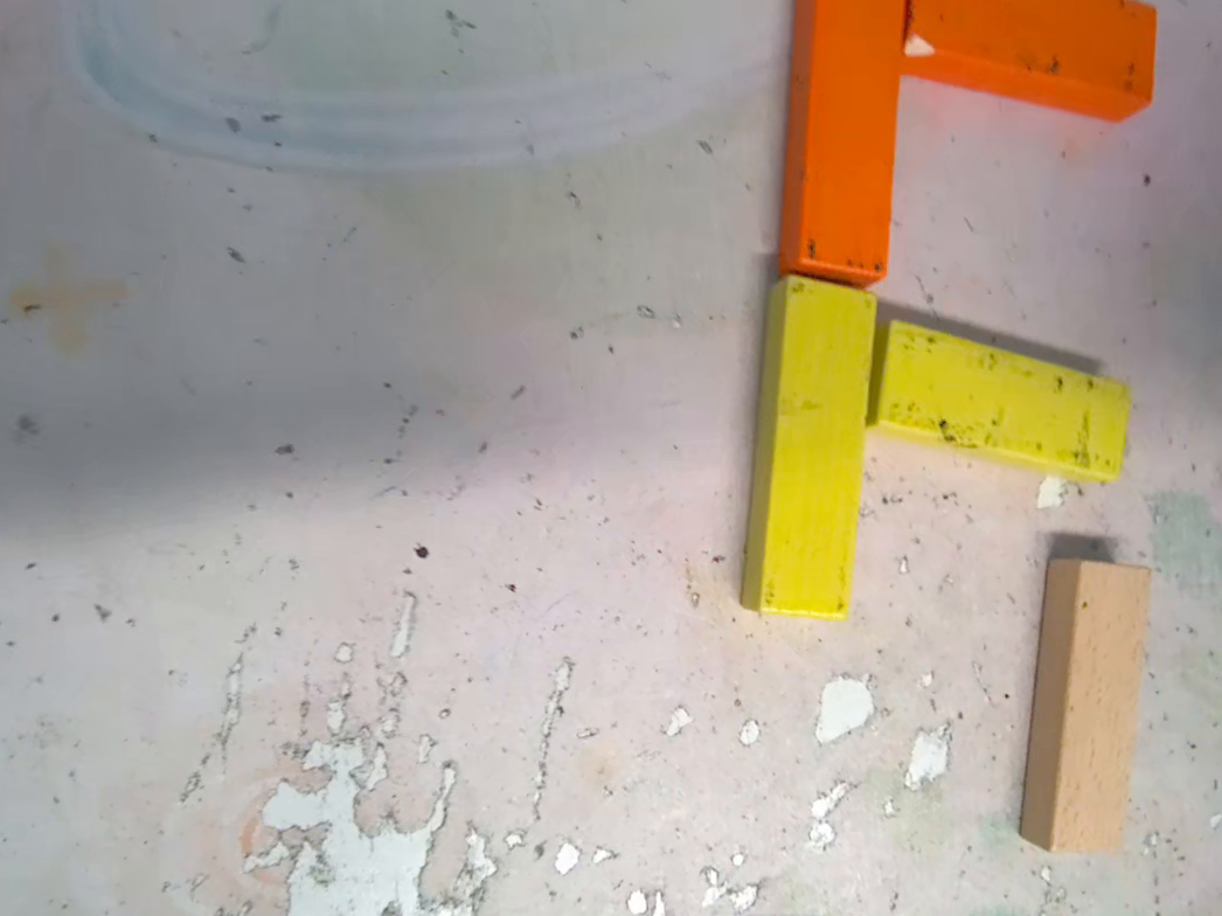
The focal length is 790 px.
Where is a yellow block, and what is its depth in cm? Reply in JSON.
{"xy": [958, 394], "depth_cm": 23.6}
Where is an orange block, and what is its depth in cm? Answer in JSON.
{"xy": [1021, 34], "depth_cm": 23.7}
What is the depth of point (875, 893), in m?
0.252
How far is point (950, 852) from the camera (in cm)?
25.9
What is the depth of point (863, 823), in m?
0.249
